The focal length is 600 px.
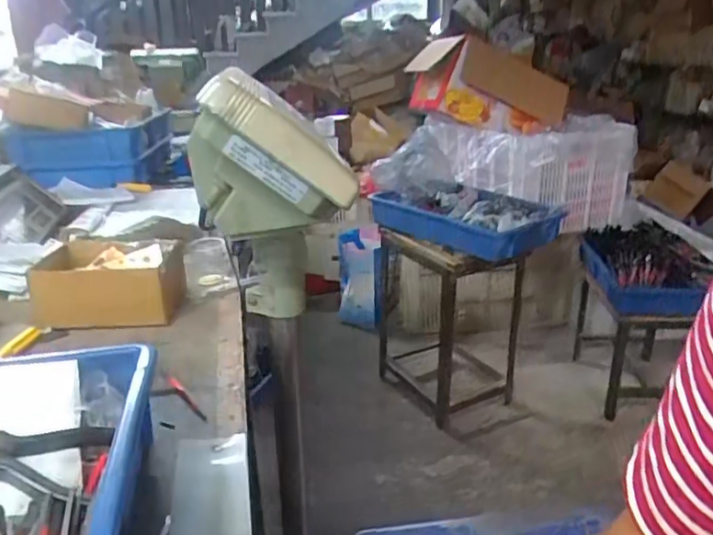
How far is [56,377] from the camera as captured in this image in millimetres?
471

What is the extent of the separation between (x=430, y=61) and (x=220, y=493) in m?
1.604

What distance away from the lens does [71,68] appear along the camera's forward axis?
5.241 feet

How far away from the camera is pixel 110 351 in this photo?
1.580ft

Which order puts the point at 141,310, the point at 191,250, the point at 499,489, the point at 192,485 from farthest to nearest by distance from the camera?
the point at 499,489, the point at 191,250, the point at 141,310, the point at 192,485

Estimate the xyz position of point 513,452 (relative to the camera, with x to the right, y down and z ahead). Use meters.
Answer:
(0.364, 0.430, 1.405)

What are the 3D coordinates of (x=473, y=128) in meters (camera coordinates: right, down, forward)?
(0.354, -0.421, 1.828)

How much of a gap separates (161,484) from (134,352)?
4.27 inches

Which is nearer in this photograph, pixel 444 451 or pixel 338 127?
pixel 444 451

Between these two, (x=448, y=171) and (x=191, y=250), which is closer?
(x=191, y=250)

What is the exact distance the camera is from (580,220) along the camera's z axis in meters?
1.738

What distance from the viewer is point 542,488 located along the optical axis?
128.7 centimetres

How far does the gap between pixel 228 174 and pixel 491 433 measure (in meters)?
1.181

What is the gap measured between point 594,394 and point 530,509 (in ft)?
1.797

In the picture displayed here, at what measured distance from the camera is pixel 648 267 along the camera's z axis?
1354 millimetres

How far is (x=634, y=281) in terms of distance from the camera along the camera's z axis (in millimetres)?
1345

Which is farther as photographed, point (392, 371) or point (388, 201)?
point (392, 371)

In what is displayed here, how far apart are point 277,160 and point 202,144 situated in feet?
0.203

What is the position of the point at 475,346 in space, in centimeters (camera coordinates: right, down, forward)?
(37.0, 24.4, 187.7)

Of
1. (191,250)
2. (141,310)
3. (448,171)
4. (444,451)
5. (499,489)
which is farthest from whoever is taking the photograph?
(448,171)

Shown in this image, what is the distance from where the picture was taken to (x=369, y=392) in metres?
1.673

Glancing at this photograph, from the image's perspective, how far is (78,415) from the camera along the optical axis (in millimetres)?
457

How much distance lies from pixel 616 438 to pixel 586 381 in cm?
29.1
